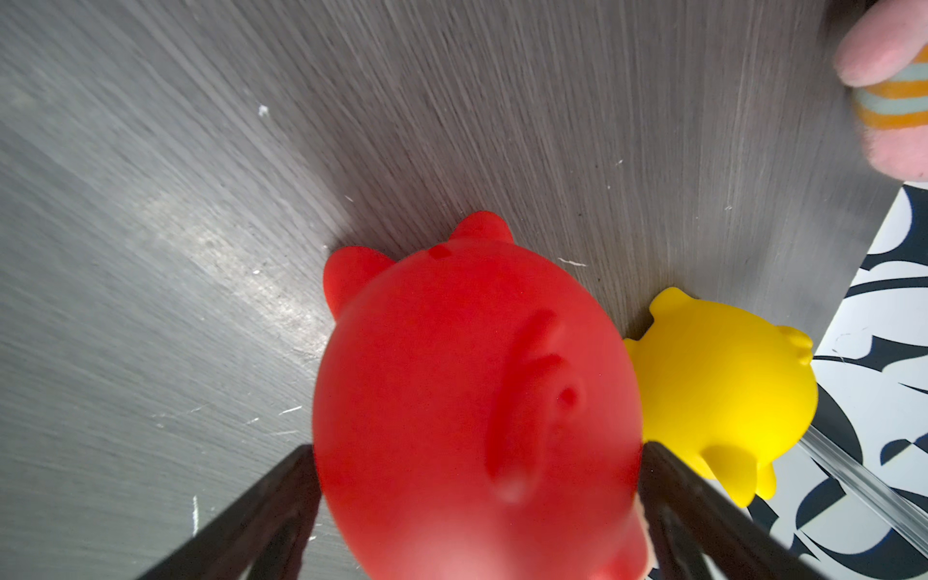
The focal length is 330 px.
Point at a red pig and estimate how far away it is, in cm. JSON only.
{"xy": [478, 405], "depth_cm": 7.1}
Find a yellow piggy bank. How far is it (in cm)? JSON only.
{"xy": [726, 379], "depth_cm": 19.2}
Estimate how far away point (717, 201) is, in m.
0.211
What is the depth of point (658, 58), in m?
0.143
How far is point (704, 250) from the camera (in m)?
0.234
